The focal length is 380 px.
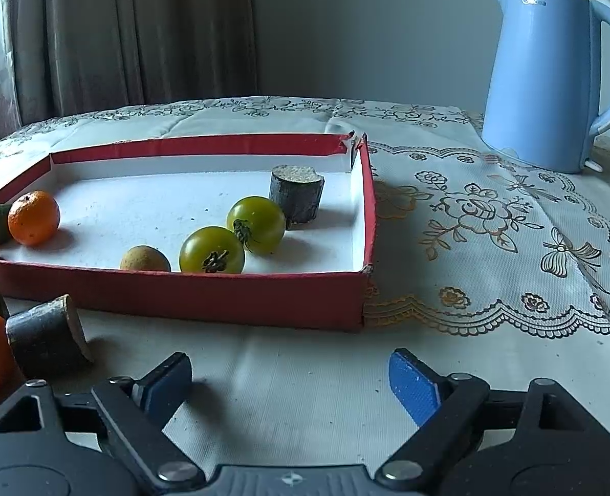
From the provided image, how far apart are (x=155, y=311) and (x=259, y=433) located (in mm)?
82

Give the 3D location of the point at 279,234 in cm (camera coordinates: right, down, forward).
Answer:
(-1.5, -0.8, 22.1)

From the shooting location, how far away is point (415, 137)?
1.419 feet

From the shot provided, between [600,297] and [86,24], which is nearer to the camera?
[600,297]

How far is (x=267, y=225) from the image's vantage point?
216 mm

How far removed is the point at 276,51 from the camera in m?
1.189

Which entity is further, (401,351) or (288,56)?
(288,56)

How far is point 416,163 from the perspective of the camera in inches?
14.48

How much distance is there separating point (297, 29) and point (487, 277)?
46.08 inches

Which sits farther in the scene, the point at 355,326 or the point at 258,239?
the point at 258,239

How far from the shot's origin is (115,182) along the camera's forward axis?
0.324 m

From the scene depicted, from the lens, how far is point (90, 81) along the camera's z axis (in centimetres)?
77.6

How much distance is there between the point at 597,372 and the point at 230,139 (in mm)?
316

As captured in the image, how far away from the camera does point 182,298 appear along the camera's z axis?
169mm

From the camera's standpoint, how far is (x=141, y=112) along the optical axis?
0.580 meters

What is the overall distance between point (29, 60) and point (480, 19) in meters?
1.141

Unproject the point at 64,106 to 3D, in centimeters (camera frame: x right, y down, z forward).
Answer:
(-55.7, -33.9, 72.6)

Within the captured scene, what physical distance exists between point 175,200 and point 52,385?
0.593ft

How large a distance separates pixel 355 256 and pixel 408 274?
0.106ft

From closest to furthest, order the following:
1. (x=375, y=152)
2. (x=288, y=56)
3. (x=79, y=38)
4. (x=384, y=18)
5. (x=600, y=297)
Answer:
(x=600, y=297) → (x=375, y=152) → (x=79, y=38) → (x=384, y=18) → (x=288, y=56)

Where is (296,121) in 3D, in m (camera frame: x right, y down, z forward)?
(-0.011, -0.165, 0.482)

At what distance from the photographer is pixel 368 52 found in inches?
41.32

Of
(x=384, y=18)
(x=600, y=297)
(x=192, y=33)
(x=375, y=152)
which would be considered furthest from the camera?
(x=192, y=33)
